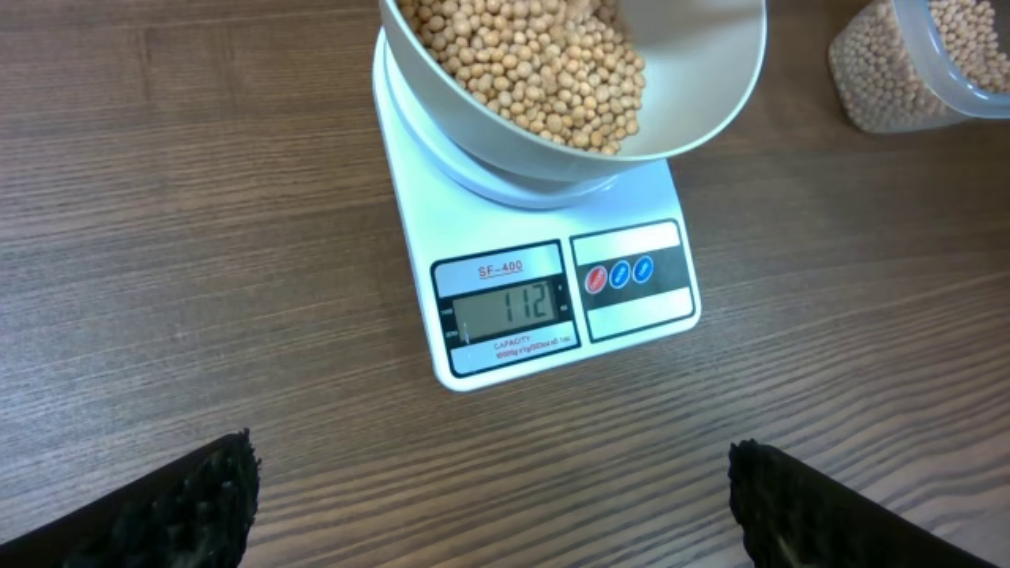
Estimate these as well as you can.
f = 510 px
the display longest dimension (centimeters) = 5.0
width of the display in scene (centimeters) = 1.9
range the scale at pixel (556,278) to the bowl at pixel (699,38) (centimeters) = 13.4
